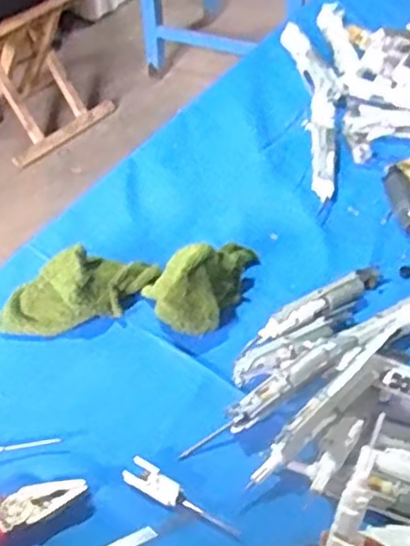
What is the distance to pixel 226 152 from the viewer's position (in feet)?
2.24

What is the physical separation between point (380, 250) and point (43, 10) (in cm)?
127.3

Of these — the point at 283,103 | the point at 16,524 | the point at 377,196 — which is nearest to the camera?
the point at 16,524

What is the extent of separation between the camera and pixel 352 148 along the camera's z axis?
26.29 inches

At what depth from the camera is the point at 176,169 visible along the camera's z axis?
0.67 m

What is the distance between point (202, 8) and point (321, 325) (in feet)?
5.96

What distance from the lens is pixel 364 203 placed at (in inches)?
25.02

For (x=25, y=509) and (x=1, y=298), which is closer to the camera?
(x=25, y=509)

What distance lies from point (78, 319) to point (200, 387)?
11.1 cm

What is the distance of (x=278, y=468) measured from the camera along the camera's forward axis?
44.1 centimetres

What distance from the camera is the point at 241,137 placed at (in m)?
0.70

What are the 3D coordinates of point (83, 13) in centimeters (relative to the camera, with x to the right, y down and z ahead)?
(-34.5, -71.1, 212.4)

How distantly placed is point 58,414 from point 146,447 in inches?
2.86

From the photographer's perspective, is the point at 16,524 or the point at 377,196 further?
the point at 377,196

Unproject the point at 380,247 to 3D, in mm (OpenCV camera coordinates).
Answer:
(146, -19, 595)

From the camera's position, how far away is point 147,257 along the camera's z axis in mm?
596

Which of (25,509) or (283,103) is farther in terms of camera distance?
(283,103)

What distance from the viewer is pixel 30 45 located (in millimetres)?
1718

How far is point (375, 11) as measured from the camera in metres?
0.89

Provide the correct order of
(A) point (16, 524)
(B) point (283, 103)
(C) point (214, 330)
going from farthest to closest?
(B) point (283, 103), (C) point (214, 330), (A) point (16, 524)

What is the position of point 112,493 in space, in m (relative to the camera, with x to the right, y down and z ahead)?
(-0.061, 0.144, 0.434)

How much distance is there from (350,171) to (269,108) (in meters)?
0.12

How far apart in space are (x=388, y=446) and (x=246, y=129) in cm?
37.5
